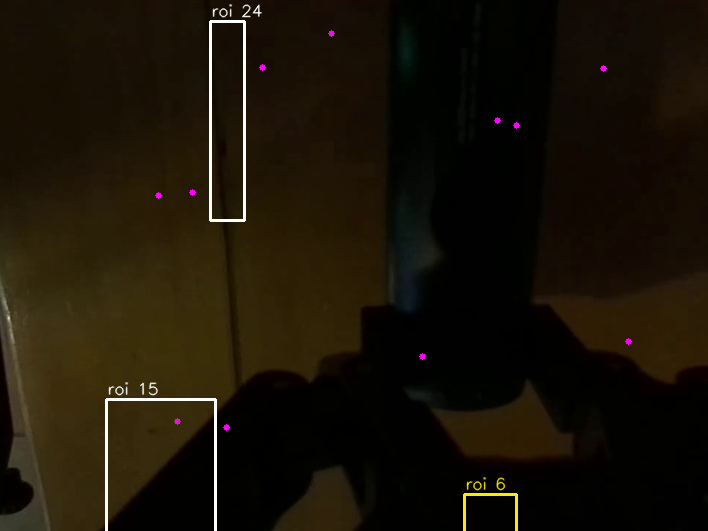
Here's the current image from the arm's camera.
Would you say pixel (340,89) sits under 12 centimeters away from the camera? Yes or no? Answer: No
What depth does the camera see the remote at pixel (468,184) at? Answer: Approximately 12.8 centimeters
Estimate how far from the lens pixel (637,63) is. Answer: Approximately 16.7 centimeters
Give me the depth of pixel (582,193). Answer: Approximately 17.9 centimeters
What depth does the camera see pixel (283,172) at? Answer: Approximately 17.6 centimeters
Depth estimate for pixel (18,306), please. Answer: Approximately 18.9 centimeters
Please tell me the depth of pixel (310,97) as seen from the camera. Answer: Approximately 16.9 centimeters
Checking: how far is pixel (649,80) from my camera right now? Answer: Approximately 16.9 centimeters
